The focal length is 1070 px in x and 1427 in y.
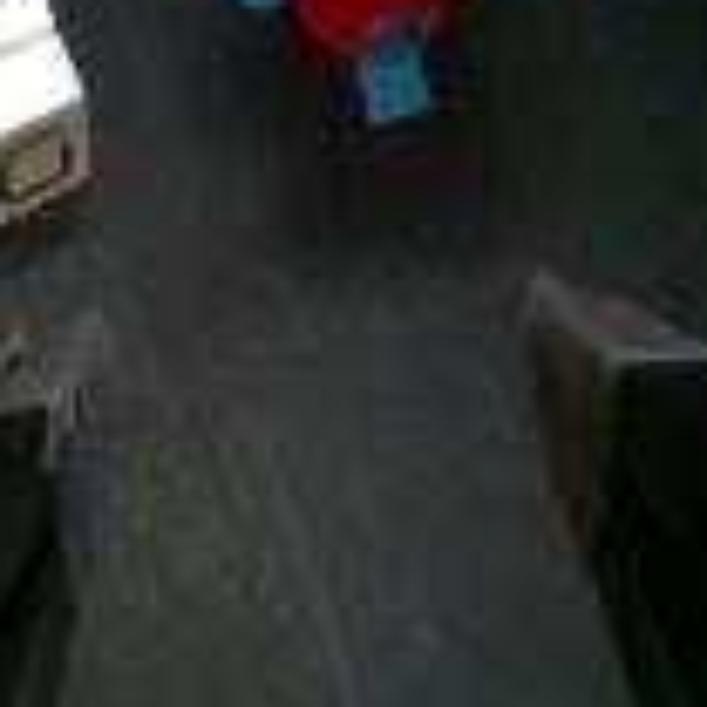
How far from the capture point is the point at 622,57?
1.324ft

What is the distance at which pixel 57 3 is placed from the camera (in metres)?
0.365

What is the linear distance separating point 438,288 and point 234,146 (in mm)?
77

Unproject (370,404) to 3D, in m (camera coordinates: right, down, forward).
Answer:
(0.005, 0.011, 0.331)

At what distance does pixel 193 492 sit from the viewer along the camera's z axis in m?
0.310

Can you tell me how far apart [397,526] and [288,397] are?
43 millimetres

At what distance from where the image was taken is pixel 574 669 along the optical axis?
1.031ft

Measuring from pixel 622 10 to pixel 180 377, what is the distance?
0.682 feet

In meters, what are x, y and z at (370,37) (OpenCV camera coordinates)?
(0.006, -0.081, 0.362)

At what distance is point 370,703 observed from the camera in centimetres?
29.9

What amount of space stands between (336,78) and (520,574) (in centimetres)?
14.3

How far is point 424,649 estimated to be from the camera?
1.009ft

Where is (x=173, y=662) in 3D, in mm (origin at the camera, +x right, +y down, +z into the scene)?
(-49, 62, 292)

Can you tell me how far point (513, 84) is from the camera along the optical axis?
1.274 ft

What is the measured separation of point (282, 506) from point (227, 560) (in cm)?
2.0

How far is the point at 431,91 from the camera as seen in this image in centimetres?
38.0

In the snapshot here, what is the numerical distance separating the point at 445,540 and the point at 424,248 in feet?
0.249

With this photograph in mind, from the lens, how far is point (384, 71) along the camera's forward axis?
379 millimetres
